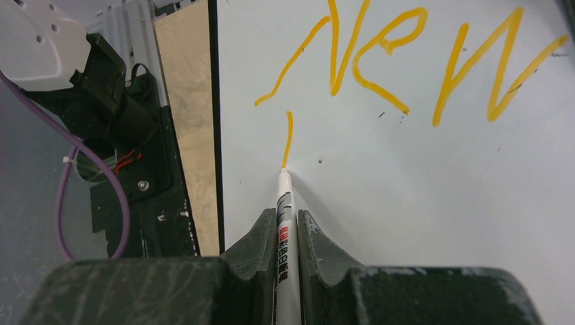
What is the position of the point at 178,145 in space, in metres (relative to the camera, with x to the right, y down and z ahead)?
(-0.153, -0.029, 0.391)

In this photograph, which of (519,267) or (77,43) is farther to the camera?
(77,43)

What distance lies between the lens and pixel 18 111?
1.567 feet

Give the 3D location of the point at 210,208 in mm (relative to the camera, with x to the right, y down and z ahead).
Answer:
(-99, 50, 351)

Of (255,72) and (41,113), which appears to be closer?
(255,72)

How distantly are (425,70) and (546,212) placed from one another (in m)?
0.09

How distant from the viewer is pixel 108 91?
29.6 centimetres

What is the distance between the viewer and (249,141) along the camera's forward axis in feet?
0.59

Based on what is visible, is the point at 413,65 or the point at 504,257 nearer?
the point at 413,65

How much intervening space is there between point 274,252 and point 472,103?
4.24 inches

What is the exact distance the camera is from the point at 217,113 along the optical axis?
18.1 centimetres

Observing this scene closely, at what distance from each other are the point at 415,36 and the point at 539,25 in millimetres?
43

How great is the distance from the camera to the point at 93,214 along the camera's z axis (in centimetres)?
37.1

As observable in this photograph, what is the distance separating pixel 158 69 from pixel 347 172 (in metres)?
0.40

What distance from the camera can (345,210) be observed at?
0.582 ft

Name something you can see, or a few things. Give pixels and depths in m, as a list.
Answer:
- white marker (285,193): 0.153 m
- orange lettering (389,47): 0.130 m

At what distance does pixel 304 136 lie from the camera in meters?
0.17

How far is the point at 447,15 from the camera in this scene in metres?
0.12
